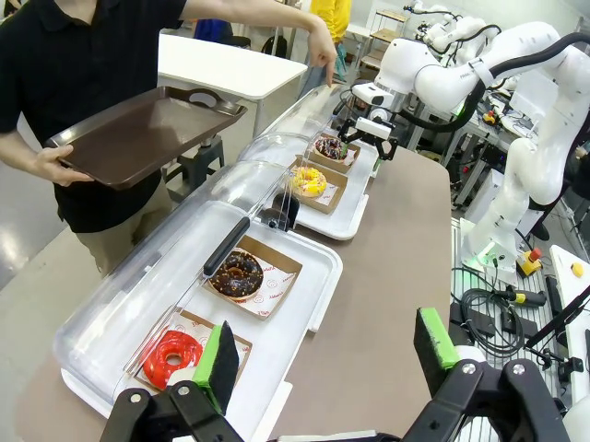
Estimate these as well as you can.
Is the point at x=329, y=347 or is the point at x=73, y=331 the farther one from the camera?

point at x=329, y=347

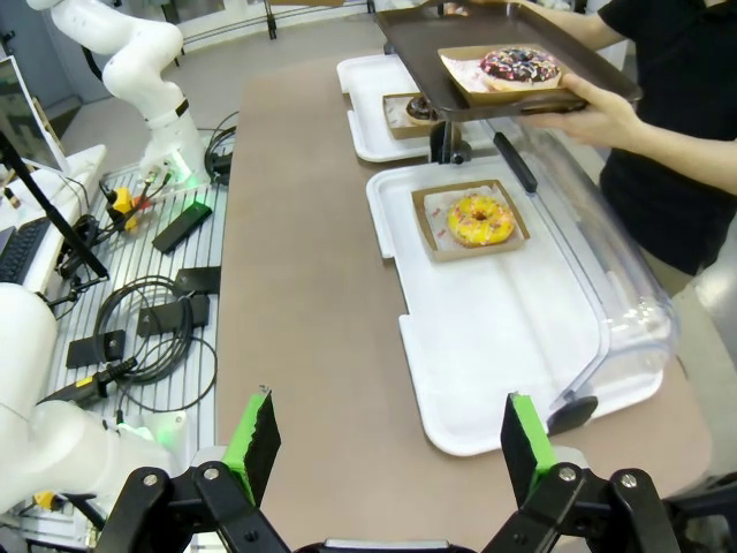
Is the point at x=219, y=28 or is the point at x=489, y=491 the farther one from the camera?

point at x=219, y=28

